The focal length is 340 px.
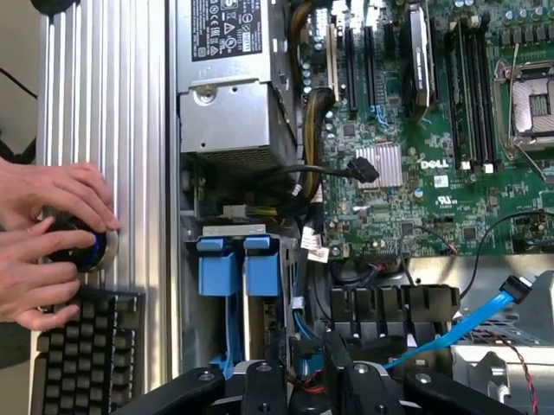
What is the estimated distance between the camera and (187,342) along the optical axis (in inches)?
9.22

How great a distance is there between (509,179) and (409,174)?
9.4 cm

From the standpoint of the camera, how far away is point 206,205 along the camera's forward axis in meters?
0.251

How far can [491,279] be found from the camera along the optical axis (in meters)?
0.335

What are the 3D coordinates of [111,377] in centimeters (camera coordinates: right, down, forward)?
(-18.1, 18.2, 36.9)

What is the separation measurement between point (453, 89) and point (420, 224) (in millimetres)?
137

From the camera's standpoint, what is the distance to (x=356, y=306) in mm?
276

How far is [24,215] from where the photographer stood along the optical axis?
1.267 ft

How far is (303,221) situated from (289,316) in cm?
11.6

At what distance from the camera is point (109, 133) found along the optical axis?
436 millimetres

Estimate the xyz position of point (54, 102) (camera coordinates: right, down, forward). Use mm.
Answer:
(-299, -147, 453)

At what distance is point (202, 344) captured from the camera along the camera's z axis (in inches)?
10.39

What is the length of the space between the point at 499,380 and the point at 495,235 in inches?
6.76

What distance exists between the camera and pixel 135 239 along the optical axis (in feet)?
1.366

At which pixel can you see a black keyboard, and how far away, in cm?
(82, 354), 37.8 cm

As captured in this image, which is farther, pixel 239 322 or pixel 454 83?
pixel 454 83

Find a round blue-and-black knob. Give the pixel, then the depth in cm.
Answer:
(87, 251), 38.5 cm

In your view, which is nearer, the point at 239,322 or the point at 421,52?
the point at 239,322

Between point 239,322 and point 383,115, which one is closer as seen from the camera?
point 239,322
